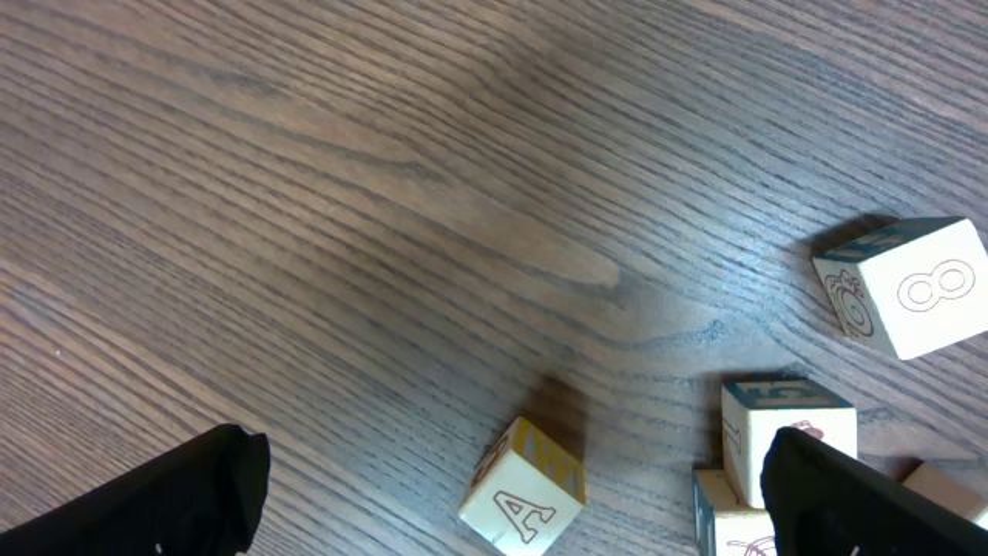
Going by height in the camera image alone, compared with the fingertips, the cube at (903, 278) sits higher.
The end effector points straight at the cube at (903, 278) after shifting 4.5 in to the right and 0.5 in up.
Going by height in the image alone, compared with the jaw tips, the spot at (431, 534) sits lower.
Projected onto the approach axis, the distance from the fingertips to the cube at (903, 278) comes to 2.1 in.
